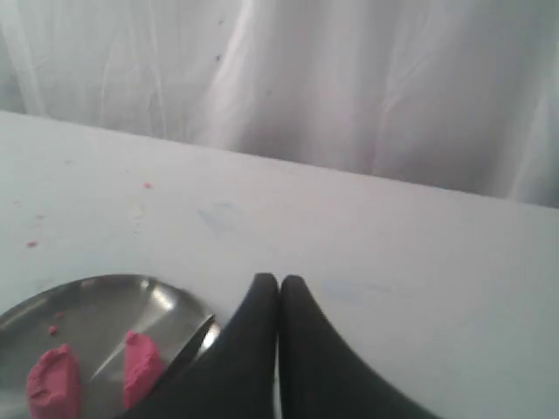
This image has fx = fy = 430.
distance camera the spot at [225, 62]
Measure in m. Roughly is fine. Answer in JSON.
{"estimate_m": 0.76}
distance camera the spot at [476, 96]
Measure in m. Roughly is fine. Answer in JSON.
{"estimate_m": 0.68}
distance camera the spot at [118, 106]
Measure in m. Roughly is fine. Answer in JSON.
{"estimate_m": 0.88}
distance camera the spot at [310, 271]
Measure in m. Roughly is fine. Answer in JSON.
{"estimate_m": 0.55}
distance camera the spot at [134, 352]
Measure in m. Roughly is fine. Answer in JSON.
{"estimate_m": 0.42}
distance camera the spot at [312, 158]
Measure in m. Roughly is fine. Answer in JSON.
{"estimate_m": 0.82}
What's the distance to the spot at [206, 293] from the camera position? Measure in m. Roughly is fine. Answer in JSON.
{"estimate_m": 0.51}
